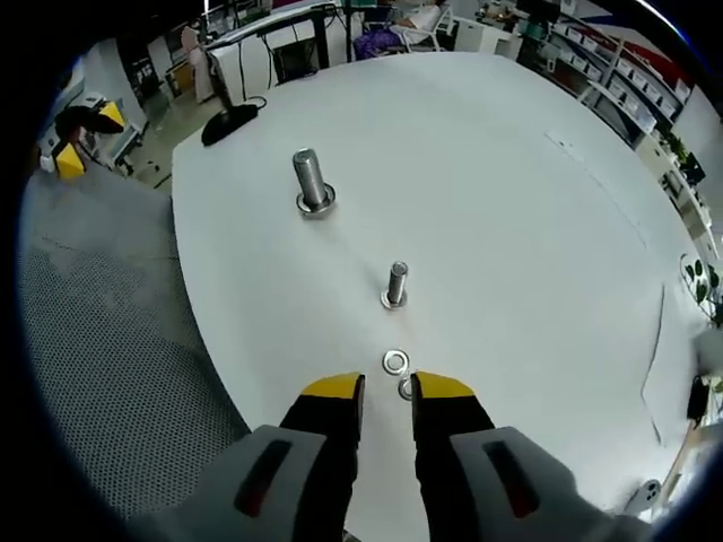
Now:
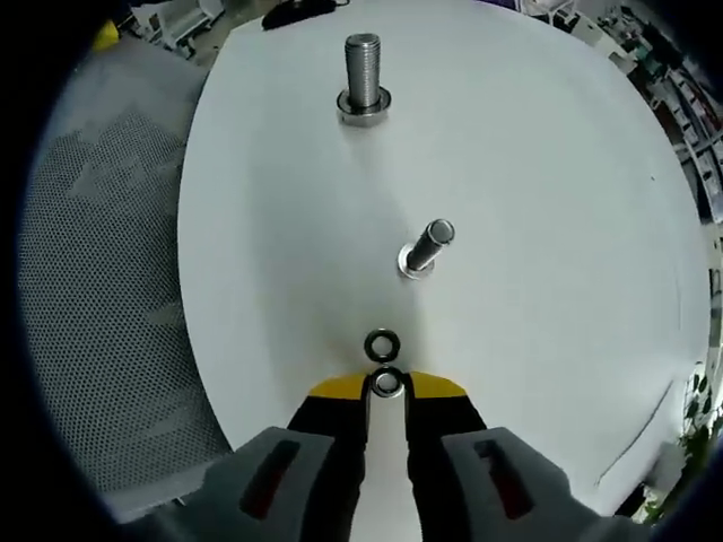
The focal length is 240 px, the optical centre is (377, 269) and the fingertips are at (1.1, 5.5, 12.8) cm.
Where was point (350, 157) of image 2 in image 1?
[318, 240]
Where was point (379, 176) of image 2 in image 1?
[345, 249]
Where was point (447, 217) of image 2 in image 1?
[403, 259]
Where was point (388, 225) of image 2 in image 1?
[364, 280]
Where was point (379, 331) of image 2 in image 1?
[391, 352]
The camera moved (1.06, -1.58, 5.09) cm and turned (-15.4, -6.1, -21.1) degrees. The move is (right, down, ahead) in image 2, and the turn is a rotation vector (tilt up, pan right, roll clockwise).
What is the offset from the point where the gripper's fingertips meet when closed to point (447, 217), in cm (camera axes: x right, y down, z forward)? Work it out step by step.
Match in image 1: (403, 259)
Lens distortion: small
Corrected for the turn = (403, 259) rotated by (15.4, 6.1, 21.1) degrees = (445, 209)
Parallax in y = 209 - 217 = -8 px, too small to triangulate
Depth by eye: about 13.6 cm
Right of the camera: about 4.2 cm
Down from the camera: about -3.1 cm
Offset = (right, down, depth) - fingertips = (4.2, -3.1, 13.6) - (1.1, 5.5, 12.8) = (3.1, -8.6, 0.8) cm
Between the fingers? no
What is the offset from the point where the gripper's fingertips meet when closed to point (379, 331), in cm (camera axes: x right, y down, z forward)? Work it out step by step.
Match in image 1: (391, 352)
Lens distortion: small
Corrected for the turn = (391, 352) rotated by (15.4, 6.1, 21.1) degrees = (397, 290)
Parallax in y = 290 - 331 = -41 px
Pixels from centre = 290 - 269 = 21 px
Depth = (focal length * move down - pixels from centre * move ahead) / parallax = (240 * (-1.58) - 21 * 5.09) / (-41) = (-379.2 - 106.89) / (-41) = -486.09 / (-41) = 11.9 cm
Right of the camera = (x - centre x) * depth / focal length = (379 - 377) * 11.9 / 240 = 0.1 cm
Down from the camera = (y - centre y) * depth / focal length = (331 - 269) * 11.9 / 240 = 3.1 cm
Offset = (right, down, depth) - fingertips = (0.1, 3.1, 11.9) - (1.1, 5.5, 12.8) = (-1.0, -2.4, -0.9) cm
Between the fingers? no
